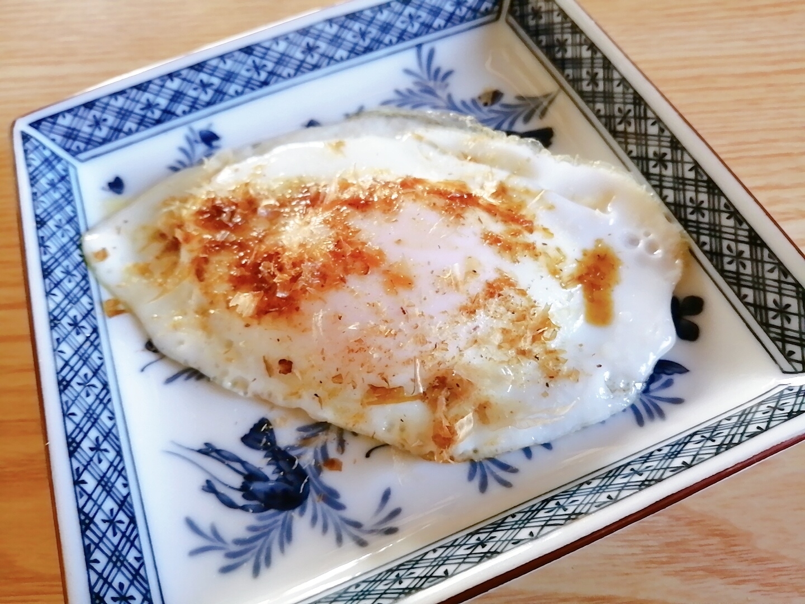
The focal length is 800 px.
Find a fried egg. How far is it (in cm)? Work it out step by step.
Location: (406, 281)
Edge pixels: (84, 245), (667, 305)
Span in pixels = √((667 − 84)² + (305 − 245)²) = 586 px
Actual span ≈ 12.5 cm
Distance = focal length × actual span / span in pixels = 800 × 12.5 / 586 = 17.1 cm
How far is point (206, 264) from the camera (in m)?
0.177
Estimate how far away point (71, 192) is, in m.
0.191
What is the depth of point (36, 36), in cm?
23.0
